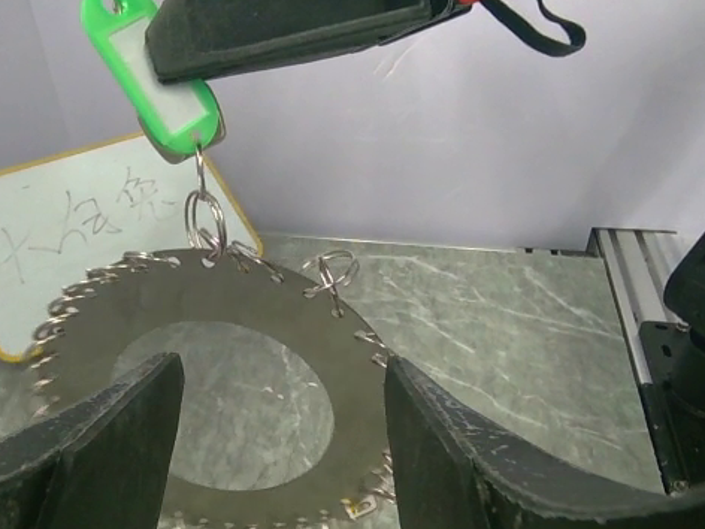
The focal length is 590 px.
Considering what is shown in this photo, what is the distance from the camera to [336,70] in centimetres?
69.6

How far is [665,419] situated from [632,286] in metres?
0.197

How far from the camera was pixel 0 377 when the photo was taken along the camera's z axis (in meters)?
0.538

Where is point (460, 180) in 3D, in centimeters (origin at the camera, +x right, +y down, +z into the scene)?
(13.2, -10.3, 74.1)

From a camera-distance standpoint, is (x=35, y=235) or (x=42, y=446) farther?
(x=35, y=235)

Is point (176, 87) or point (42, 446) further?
point (176, 87)

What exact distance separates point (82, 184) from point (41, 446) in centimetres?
61.9

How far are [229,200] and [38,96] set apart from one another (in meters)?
0.312

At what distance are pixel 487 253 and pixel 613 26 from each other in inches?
10.39

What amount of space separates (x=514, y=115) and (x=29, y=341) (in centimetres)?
57.1

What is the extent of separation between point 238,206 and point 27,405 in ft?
1.029

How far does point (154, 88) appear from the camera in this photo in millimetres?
157

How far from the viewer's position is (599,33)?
63.1cm

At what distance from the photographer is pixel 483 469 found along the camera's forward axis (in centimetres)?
8.1

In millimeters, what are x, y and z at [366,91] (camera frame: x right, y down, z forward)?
(15, -202, 704)

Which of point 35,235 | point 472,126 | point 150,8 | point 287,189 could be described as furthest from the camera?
point 287,189

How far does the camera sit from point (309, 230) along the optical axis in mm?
819

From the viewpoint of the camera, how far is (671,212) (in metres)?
0.720

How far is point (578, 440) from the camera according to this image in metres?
0.469

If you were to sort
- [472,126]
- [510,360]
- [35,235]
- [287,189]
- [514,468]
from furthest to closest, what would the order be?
[287,189] → [472,126] → [35,235] → [510,360] → [514,468]

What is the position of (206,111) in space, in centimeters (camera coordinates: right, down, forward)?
(-4.1, -4.3, 16.4)

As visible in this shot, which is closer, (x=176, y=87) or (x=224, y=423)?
(x=176, y=87)

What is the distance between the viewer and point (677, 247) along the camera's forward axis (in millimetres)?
707
